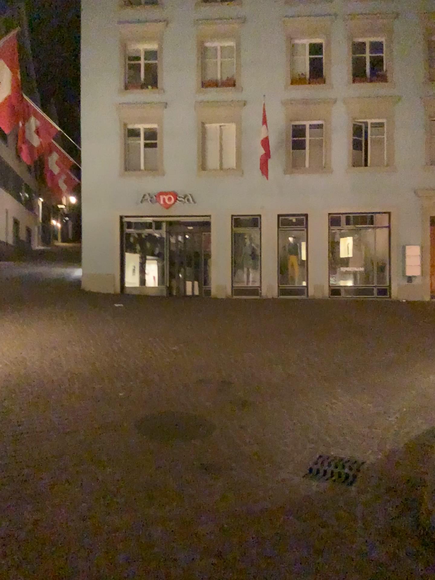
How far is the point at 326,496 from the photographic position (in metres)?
3.11

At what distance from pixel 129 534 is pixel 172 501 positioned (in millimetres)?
419

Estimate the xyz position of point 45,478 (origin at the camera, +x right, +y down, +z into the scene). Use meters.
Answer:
(-1.14, 1.29, 3.20)

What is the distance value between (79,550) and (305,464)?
5.83 ft

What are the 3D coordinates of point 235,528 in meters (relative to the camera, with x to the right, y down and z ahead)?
(0.11, 1.37, 2.71)

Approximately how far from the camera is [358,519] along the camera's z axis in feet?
9.30

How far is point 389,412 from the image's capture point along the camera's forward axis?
4590 mm

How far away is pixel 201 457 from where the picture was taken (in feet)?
11.9

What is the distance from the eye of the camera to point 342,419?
4.51m

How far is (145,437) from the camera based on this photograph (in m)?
3.97

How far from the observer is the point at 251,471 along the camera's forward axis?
3441 mm

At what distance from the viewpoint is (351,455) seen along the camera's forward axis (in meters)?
3.78

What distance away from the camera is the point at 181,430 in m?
4.15

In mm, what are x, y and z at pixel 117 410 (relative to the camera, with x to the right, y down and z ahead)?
(-940, 1204, 4590)
